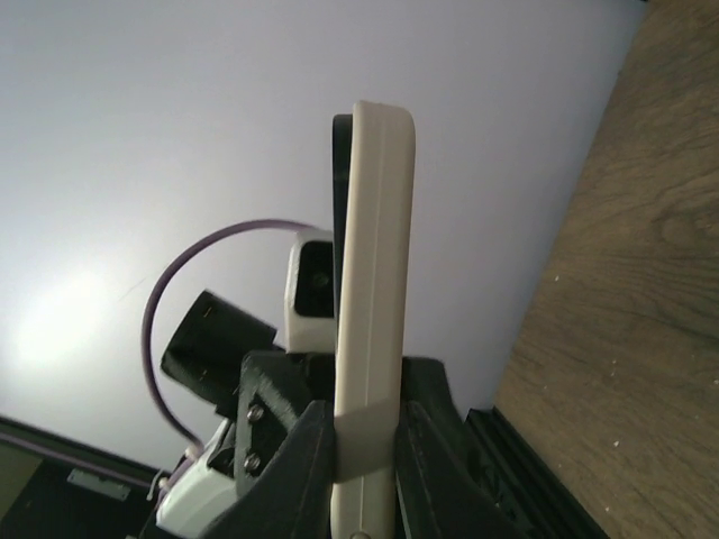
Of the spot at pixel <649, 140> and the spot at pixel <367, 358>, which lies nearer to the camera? spot at pixel <367, 358>
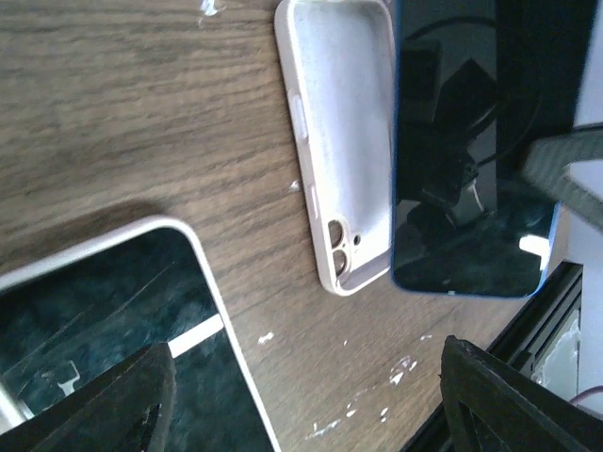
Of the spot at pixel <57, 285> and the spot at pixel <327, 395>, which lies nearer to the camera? spot at pixel <57, 285>
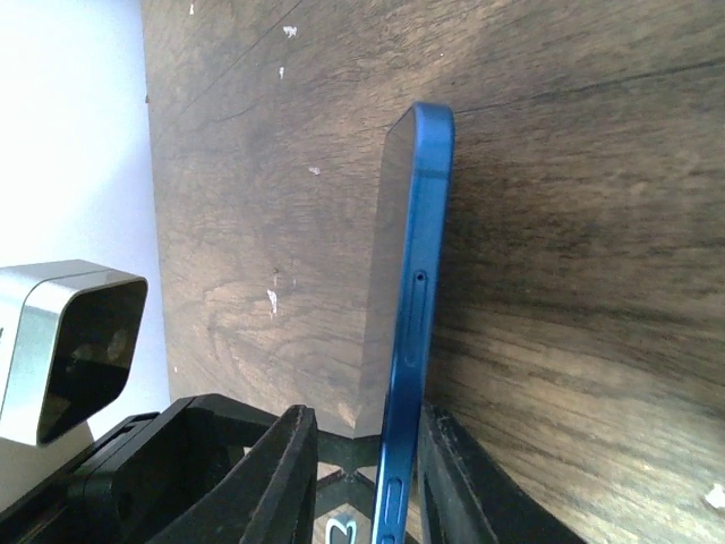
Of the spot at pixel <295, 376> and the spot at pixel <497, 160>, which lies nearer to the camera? spot at pixel <497, 160>
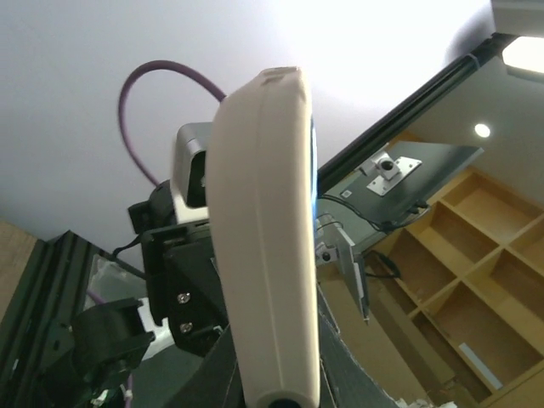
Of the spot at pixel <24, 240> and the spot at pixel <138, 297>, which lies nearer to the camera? spot at pixel <24, 240>
